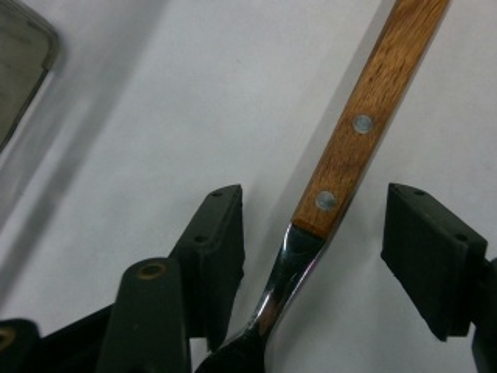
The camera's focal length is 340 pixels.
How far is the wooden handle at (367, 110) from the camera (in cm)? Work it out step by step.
Real size ≈ 1.4 cm
Edges: (348, 101), (387, 120)
Size in pixels = √((387 − 348)² + (120 − 101)²) = 43 px
Distance = focal length × real size ÷ size in pixels = 340 × 1.4 ÷ 43 = 11.1 cm
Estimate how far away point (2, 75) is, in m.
0.099
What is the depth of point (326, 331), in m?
0.113
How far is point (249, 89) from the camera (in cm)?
11.7
